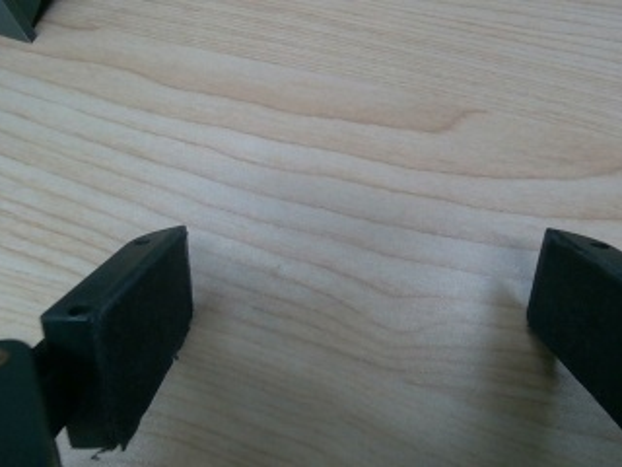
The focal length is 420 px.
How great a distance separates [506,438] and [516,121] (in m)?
0.091

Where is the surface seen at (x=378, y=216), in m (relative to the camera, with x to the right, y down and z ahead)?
(0.018, -0.005, 0.115)

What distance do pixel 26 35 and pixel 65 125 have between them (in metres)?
0.044

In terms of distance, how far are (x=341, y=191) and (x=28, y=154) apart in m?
0.094

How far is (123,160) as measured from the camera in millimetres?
125

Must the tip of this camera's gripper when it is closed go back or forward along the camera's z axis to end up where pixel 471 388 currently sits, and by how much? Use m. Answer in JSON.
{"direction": "back", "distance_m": 0.018}

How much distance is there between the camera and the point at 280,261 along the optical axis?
0.360ft

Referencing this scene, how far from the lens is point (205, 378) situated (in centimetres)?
9.7

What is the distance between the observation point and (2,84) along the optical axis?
5.55 inches

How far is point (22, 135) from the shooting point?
13.1 cm

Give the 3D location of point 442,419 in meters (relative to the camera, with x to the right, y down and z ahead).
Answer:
(0.029, 0.041, 0.092)

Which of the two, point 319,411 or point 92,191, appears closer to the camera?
point 319,411

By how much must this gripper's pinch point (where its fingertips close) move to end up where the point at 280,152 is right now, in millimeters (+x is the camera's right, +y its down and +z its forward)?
(-20, -30, 13)

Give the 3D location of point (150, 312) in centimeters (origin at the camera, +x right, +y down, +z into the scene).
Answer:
(-2.8, 1.4, 7.4)

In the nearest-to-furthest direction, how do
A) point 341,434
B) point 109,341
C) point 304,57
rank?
point 109,341 < point 341,434 < point 304,57

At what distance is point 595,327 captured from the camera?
2.81 inches

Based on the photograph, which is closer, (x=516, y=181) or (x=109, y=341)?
(x=109, y=341)

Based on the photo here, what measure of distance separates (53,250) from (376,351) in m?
0.088

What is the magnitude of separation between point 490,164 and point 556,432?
0.233ft

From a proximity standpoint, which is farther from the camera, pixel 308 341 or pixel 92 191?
pixel 92 191

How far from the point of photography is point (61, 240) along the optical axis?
11.4 cm

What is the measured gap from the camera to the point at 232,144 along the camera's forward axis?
127mm

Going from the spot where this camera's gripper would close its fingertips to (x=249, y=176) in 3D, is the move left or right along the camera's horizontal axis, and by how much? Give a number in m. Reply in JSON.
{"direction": "left", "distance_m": 0.028}

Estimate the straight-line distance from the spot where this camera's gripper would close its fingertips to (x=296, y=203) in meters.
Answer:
0.022

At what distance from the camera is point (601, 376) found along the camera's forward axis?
0.070 m

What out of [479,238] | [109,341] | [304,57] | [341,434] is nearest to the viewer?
[109,341]

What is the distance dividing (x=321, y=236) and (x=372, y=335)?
0.095ft
